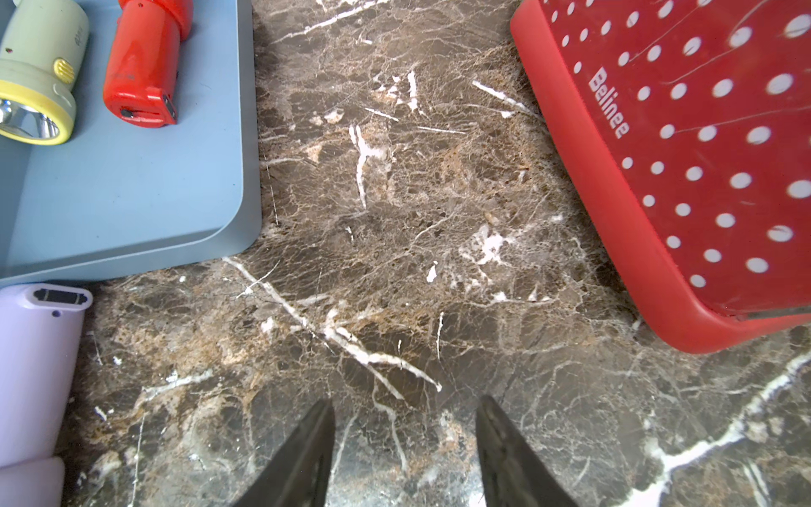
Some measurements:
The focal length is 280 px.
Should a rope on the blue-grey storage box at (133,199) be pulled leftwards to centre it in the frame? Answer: no
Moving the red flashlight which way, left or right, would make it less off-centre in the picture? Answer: right
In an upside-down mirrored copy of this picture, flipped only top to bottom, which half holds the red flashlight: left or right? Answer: left
